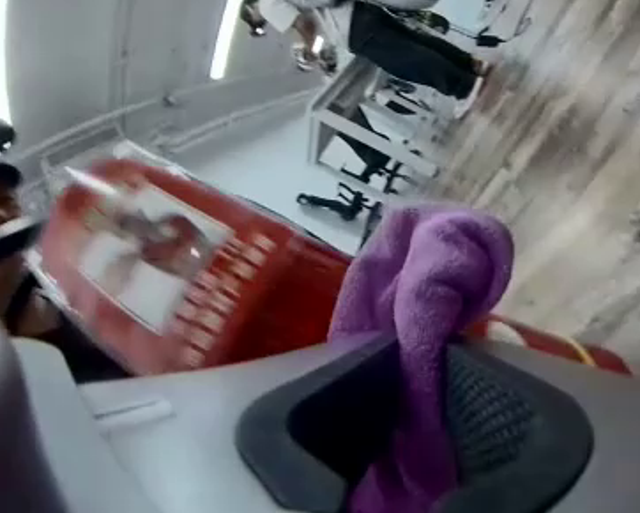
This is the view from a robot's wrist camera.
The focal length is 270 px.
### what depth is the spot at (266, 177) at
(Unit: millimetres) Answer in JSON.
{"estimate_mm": 4092}

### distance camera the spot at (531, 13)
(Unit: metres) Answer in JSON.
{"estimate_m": 0.627}

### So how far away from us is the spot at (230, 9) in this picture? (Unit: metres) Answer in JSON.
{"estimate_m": 2.518}

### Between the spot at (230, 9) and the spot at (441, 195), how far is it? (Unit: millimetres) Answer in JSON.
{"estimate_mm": 3450}

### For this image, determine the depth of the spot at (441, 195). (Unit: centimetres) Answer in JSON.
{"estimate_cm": 97.2}

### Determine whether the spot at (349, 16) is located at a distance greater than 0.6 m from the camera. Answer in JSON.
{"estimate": true}

